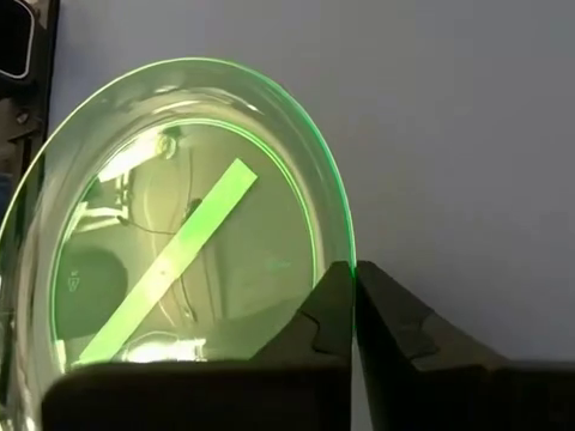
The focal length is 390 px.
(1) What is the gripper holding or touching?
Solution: The gripper's dark jaws seem to be pinching the rim of a clear, green-tinted dish.
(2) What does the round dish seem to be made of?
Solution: Clear green-tinted plastic or glass
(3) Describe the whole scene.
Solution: A transparent, green-tinted round dish is seen close up, with its rim at the gripper's dark jaws. A bright green strip runs diagonally across the dish, and shiny reflections show on its surface. Behind it is a plain grey surface, with some dark equipment at the upper left.
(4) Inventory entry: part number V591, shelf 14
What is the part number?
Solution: V591
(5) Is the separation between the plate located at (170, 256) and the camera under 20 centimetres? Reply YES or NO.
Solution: YES
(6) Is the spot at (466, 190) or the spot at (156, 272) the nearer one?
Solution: The spot at (466, 190), by the look of it.
